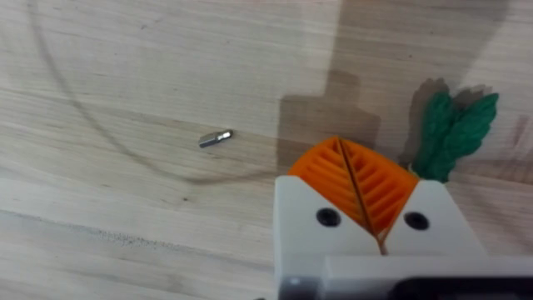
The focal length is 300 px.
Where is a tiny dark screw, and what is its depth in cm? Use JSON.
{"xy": [216, 138], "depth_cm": 19.8}
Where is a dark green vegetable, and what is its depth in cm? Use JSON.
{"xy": [454, 132], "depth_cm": 16.1}
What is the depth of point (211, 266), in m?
0.286
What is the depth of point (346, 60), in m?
0.161
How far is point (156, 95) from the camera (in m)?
0.188
